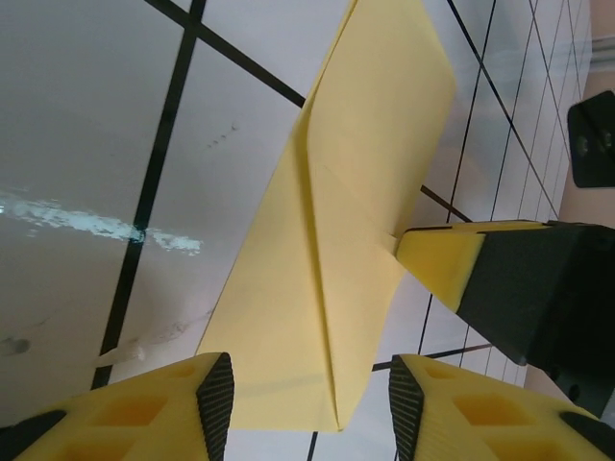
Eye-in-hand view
**Which one is more in the foreground, the spot at (189, 24) or the spot at (519, 85)?**
The spot at (189, 24)

**Tell me the distance from the viewpoint to the spot at (583, 140).**
~6.9 inches

**Assess if the spot at (250, 341) is at a larger distance from the camera than the spot at (83, 118).**
Yes

**Distance of the spot at (519, 85) relative to the spot at (83, 118)?**
~14.1 inches

**What's the 3D distance the spot at (86, 24) to the spot at (250, 341)?**
~3.8 inches

**How far does the spot at (86, 24) lie from the point of view of this shot?**
~3.1 inches

**How much distance separates the camera from the spot at (112, 206)?**
~3.4 inches

